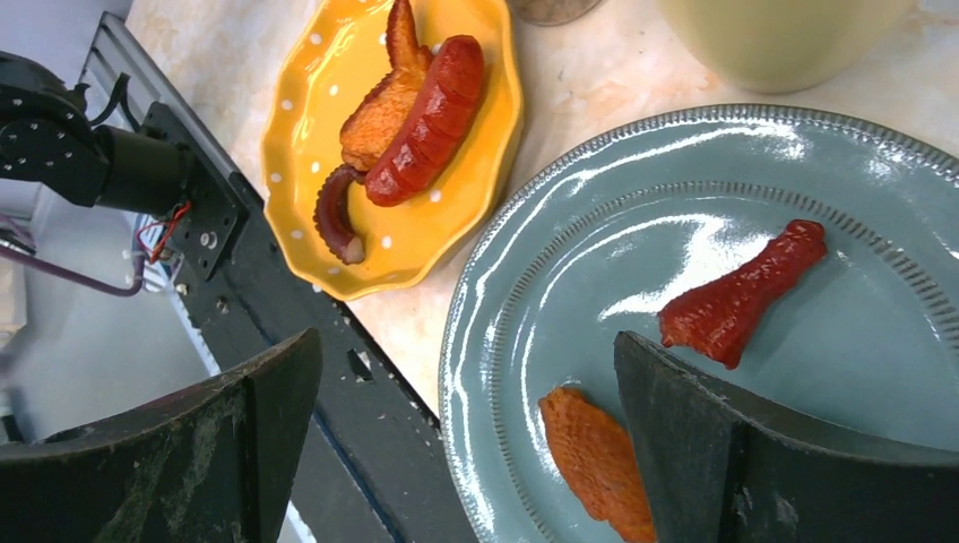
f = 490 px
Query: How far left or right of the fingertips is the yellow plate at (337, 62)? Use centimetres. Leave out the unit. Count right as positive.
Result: -8.8
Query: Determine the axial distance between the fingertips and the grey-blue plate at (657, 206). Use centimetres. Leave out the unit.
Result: 6.7
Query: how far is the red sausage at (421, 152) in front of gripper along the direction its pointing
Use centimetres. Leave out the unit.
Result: 12.2
